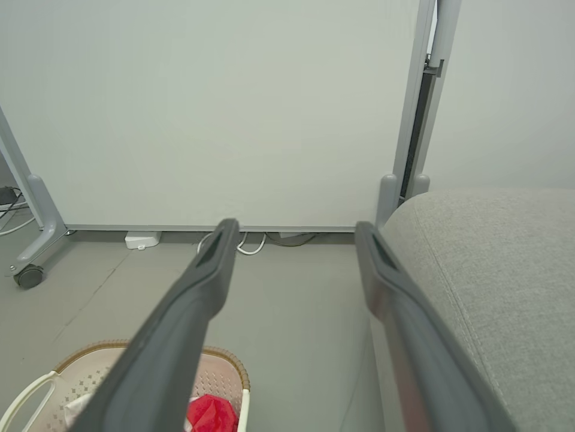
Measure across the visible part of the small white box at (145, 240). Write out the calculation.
Physical size ≈ 9.6 cm
Endpoints: (125, 240), (158, 241)
Size in pixels = sqrt((158 - 125)^2 + (241 - 240)^2) = 33 px
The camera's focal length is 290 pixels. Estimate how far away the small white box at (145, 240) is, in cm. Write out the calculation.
Distance = focal length * physical size / size in pixels = 290 * 9.6 / 33 = 84.4 cm
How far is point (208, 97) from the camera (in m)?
0.64
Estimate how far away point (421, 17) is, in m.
0.54
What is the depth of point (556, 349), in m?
0.20
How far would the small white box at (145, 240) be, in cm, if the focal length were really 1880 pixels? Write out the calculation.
Distance = focal length * physical size / size in pixels = 1880 * 9.6 / 33 = 546.9 cm
